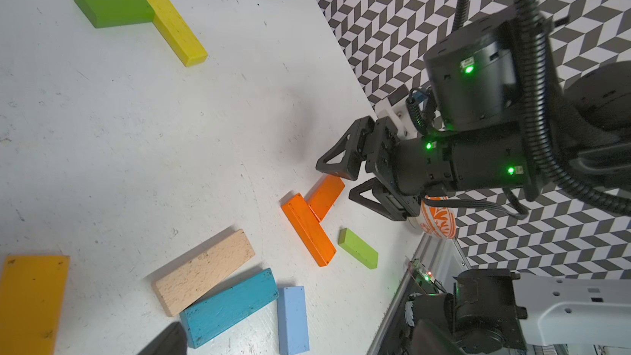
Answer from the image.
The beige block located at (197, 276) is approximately 30 mm in width.
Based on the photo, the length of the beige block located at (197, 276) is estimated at 91 mm.
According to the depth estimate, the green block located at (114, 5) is 247 mm from the camera.
